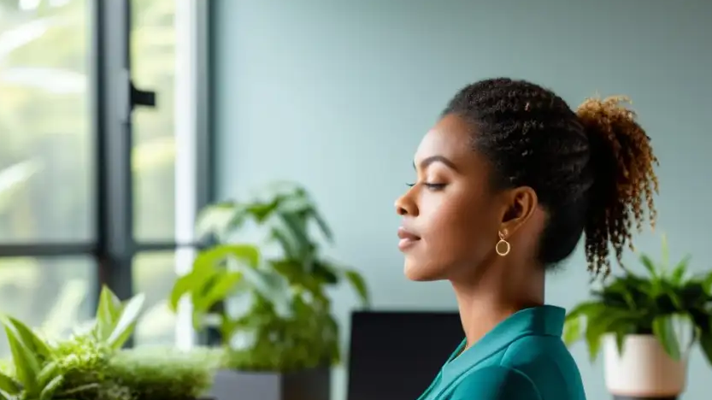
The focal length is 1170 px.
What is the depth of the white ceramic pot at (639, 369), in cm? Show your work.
Edges: (603, 365), (687, 365)
Real size ~ 21.4 cm
Size in the image = 687 - 603 = 84 px
Depth = focal length * real size / size in the image = 1170 * 21.4 / 84 = 298.1 cm
